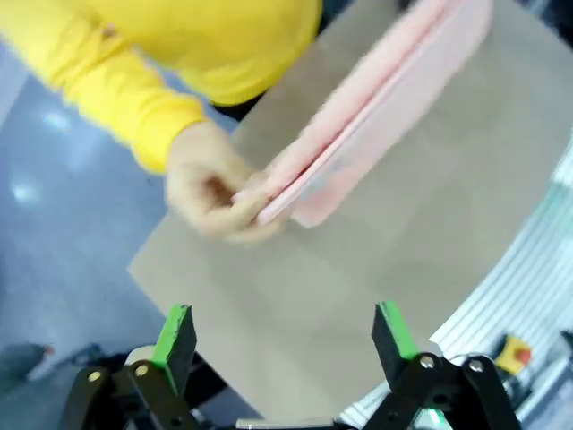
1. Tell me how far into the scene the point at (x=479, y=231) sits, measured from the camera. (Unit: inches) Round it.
Somewhere near 23 inches.
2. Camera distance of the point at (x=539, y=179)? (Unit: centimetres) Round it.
Around 54 centimetres.
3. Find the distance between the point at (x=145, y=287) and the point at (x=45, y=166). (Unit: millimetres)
The distance is about 2021 millimetres.
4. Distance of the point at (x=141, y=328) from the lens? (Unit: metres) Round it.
Maybe 1.72 metres.
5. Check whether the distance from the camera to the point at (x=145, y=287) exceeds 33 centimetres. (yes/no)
Yes
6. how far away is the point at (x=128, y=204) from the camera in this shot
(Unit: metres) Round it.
1.77 metres, roughly.
